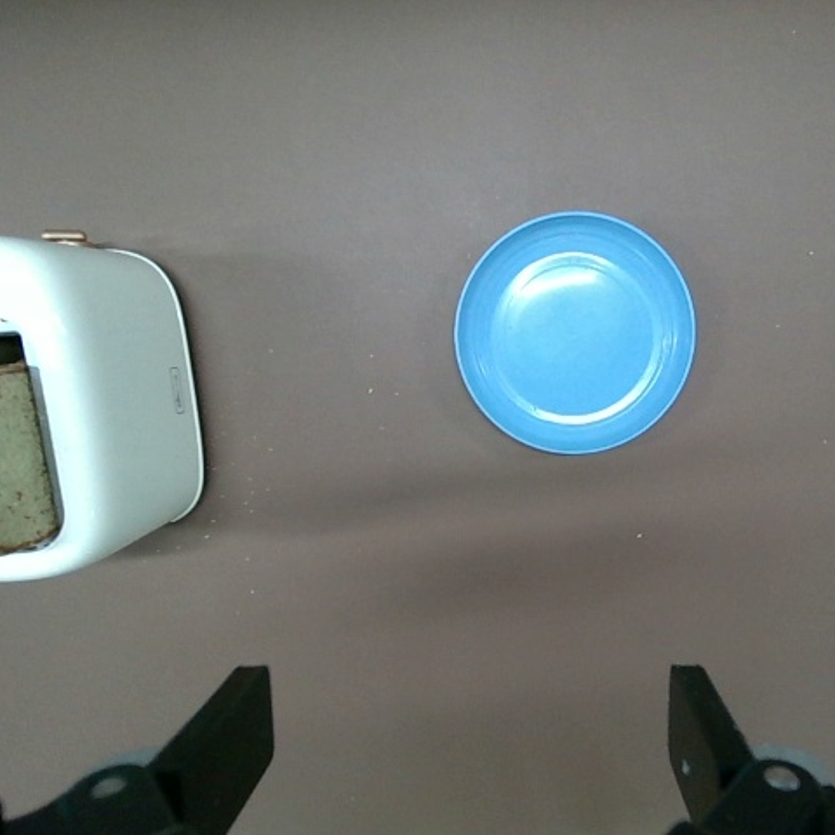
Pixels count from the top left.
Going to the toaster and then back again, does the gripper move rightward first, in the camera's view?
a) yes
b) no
b) no
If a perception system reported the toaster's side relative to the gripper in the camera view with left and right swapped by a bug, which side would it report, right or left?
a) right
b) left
a) right
